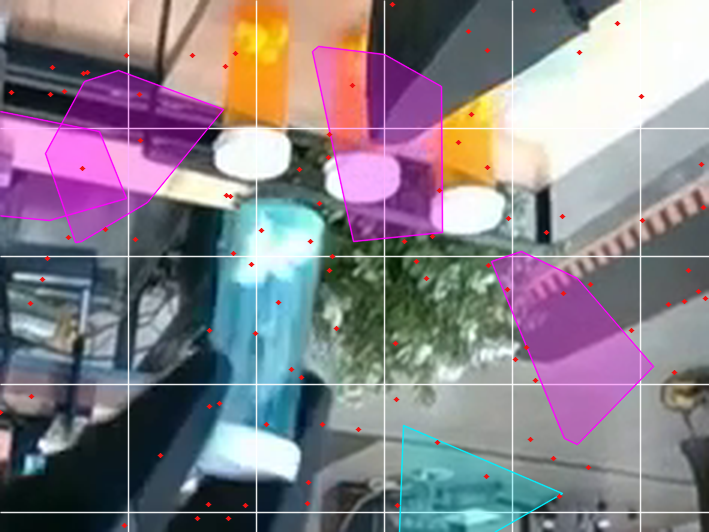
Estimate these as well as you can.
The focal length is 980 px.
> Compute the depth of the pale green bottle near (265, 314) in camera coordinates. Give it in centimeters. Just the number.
21.0
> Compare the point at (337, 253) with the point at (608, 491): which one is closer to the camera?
point at (337, 253)
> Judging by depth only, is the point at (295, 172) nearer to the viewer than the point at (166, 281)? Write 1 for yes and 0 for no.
1
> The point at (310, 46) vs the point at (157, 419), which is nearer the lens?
point at (157, 419)
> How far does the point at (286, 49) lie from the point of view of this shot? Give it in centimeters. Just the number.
37.0
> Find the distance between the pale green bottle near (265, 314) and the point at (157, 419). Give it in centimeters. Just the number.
3.3
